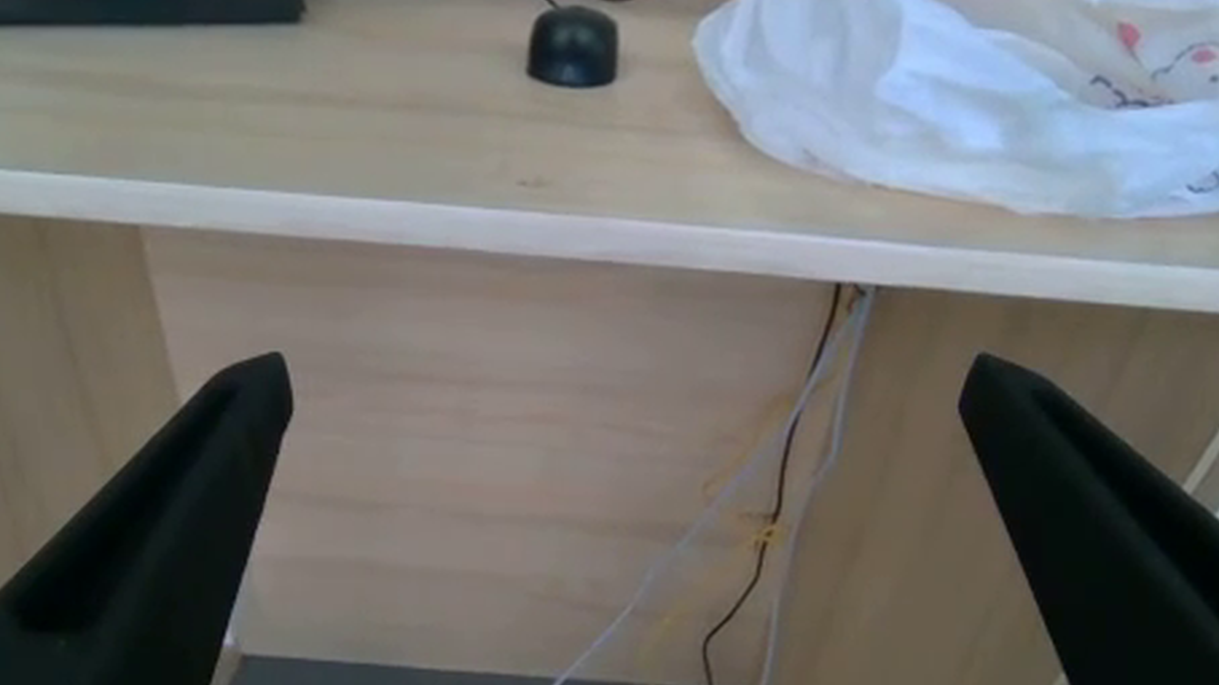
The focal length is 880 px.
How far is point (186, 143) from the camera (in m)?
0.368
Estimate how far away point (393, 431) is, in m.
1.094
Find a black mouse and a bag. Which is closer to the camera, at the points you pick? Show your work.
Black mouse: at (573, 49), depth ≈ 49.7 cm
Bag: at (1018, 63), depth ≈ 32.8 cm
Comparison: 32.8 < 49.7
Closer: bag
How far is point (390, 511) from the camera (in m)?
1.184
